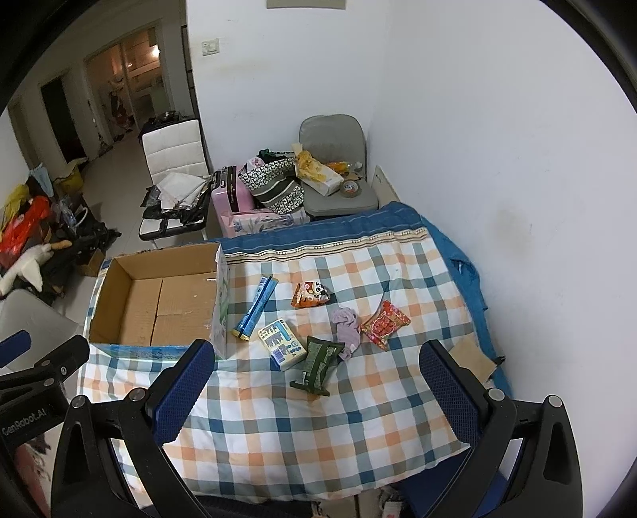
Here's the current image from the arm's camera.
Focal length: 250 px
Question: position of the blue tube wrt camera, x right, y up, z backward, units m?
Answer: (-0.135, -0.086, -0.532)

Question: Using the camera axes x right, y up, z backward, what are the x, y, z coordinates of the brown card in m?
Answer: (0.375, -0.212, -0.475)

